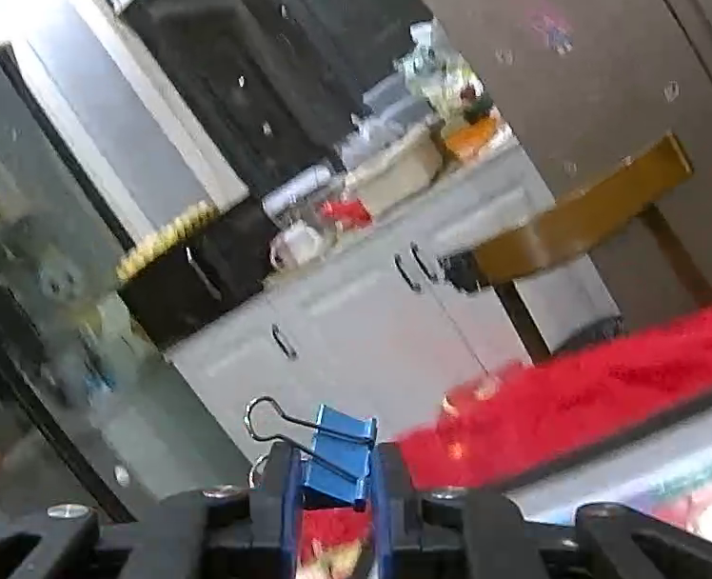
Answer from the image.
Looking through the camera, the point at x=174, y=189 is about 2.547 m away.
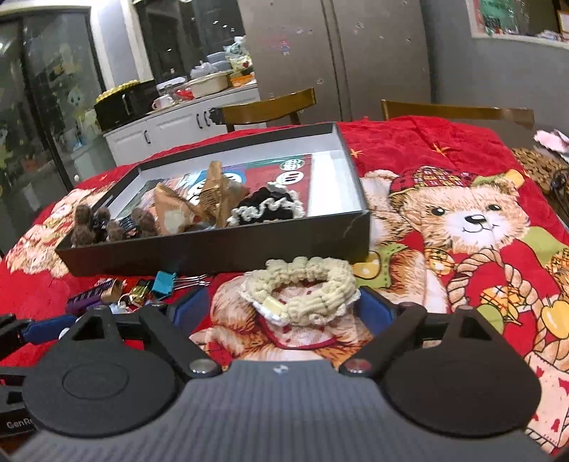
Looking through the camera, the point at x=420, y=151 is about 0.304 m away.
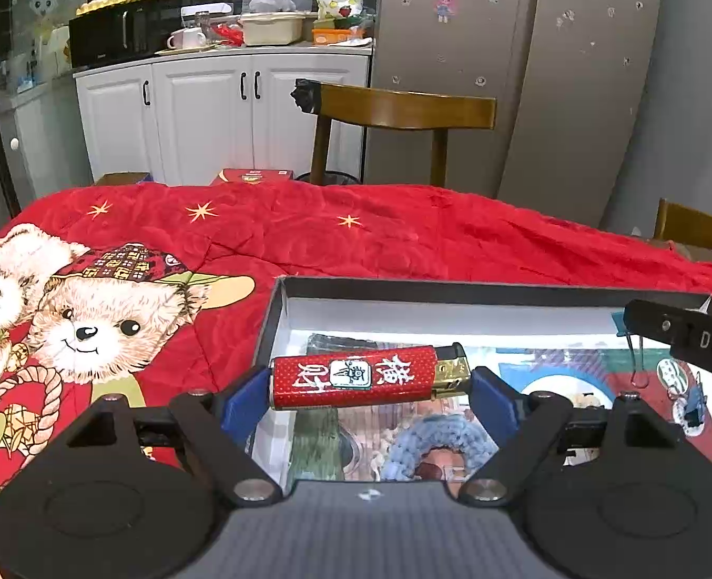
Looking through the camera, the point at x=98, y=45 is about 1.218 m away.
